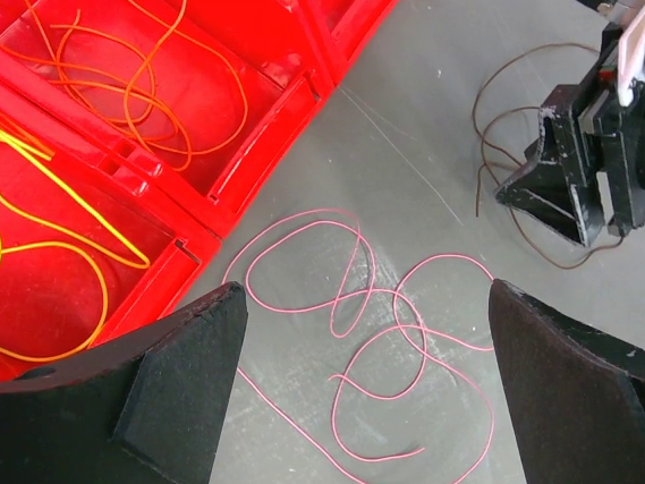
- How far should the hand move laterally to line up with the red tray @ x=48, y=302?
A) right: 18 cm
B) left: 18 cm
- B) left: 18 cm
- how much further forward from fingertips to the red tray @ x=48, y=302
A) 5 cm
B) 2 cm
- A) 5 cm
